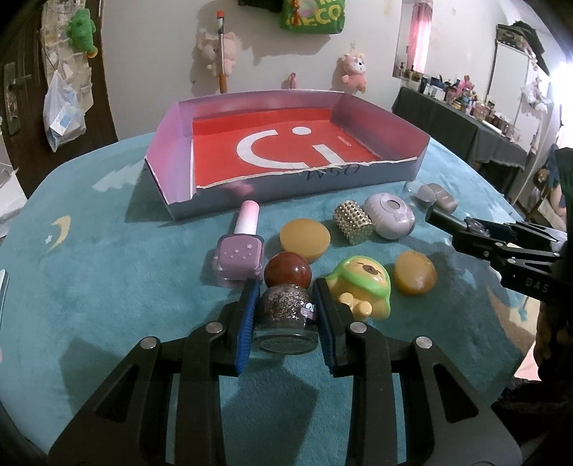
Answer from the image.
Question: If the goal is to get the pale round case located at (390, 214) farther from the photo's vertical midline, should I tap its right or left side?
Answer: left

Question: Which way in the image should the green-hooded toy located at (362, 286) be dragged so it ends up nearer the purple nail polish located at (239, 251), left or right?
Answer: left

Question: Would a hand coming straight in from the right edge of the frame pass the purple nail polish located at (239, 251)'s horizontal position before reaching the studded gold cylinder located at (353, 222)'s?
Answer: no

